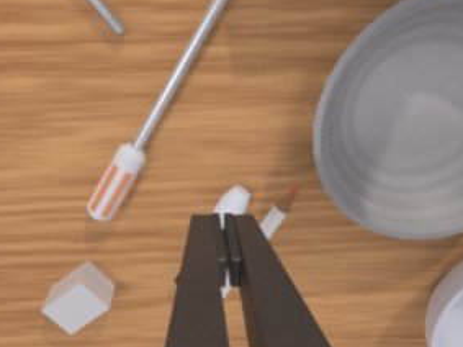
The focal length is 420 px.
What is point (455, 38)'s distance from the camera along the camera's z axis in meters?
0.181

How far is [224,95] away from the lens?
0.608 ft

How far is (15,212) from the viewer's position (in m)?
0.197

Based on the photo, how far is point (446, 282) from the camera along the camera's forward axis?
0.218m

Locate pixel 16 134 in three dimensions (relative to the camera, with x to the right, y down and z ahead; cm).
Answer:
(-9.9, -1.8, 18.2)

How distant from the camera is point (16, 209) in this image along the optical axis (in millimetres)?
197

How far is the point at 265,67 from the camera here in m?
0.182

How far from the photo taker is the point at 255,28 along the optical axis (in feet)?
0.574

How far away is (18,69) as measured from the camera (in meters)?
0.170

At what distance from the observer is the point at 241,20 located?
17.3 cm
